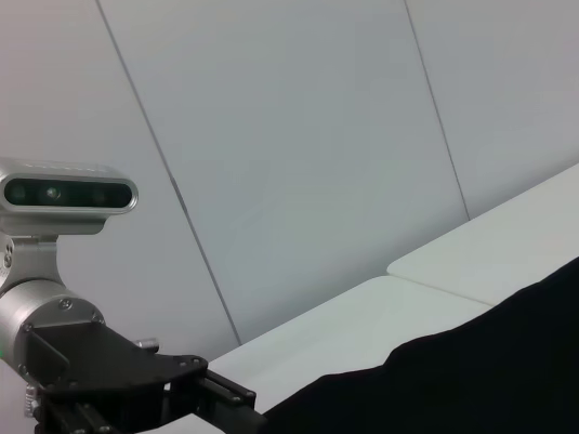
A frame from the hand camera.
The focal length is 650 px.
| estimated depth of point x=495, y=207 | 39.2 in |
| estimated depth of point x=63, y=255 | 31.0 in |
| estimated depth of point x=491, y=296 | 27.7 in |
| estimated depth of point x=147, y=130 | 31.3 in |
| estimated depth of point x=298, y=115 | 33.9 in |
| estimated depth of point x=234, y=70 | 32.3 in |
